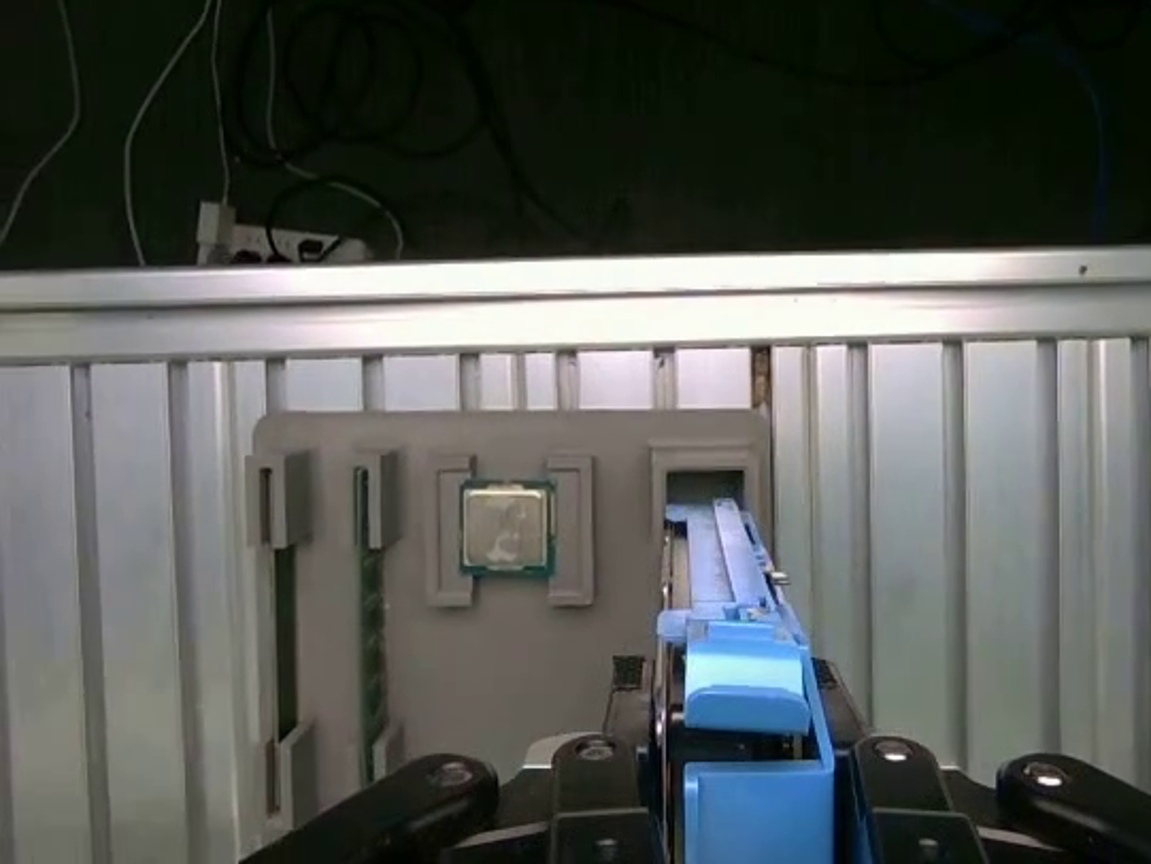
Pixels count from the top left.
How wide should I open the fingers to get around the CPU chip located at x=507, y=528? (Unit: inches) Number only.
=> 1.4
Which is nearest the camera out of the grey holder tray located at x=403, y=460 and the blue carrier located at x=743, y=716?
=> blue carrier
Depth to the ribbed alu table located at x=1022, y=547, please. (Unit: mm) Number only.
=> 350
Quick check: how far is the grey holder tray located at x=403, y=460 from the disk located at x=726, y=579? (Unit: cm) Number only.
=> 19.3
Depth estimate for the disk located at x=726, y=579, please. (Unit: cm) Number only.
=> 17.9
